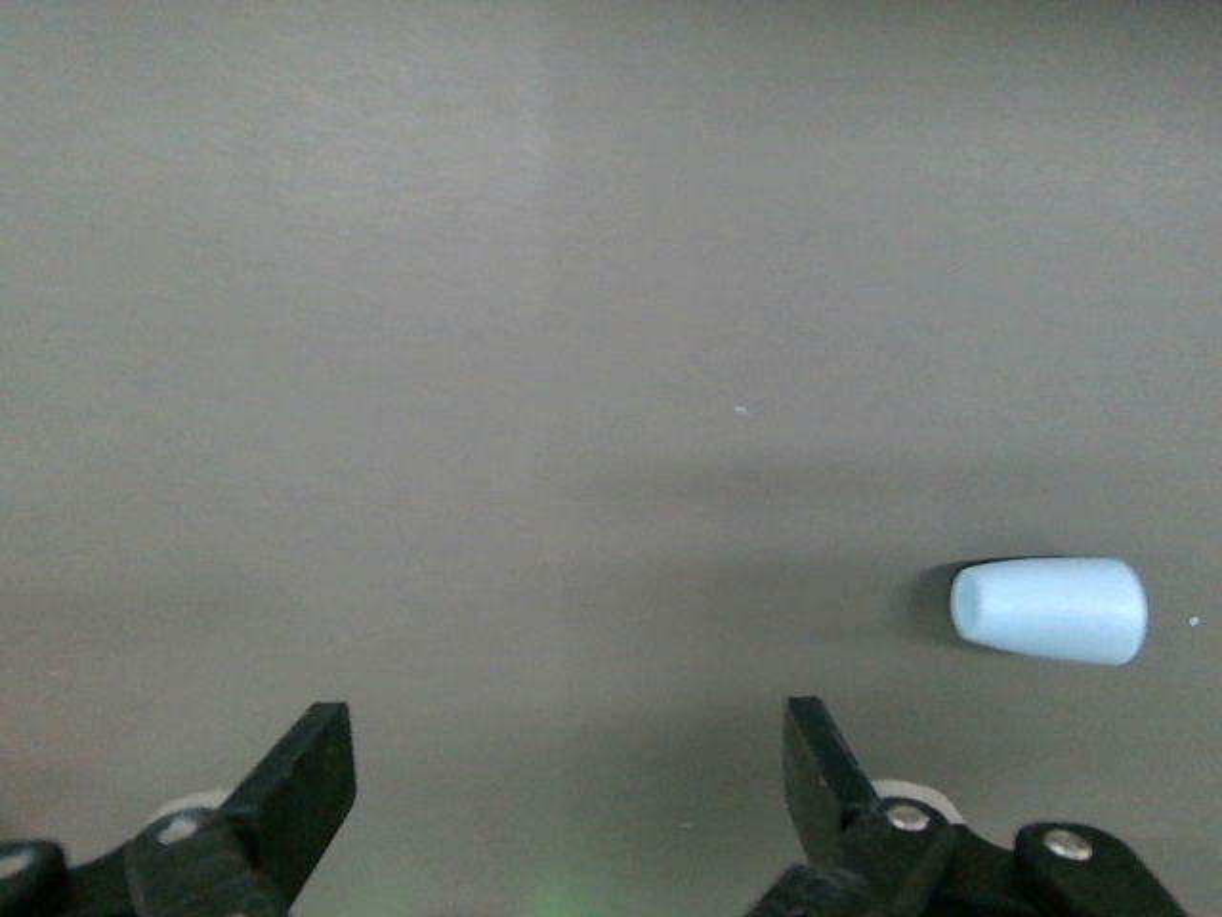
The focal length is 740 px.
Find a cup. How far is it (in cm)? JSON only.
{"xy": [1051, 612], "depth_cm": 51.1}
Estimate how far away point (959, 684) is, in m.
0.590
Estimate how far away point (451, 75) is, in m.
0.463
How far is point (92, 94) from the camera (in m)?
0.456
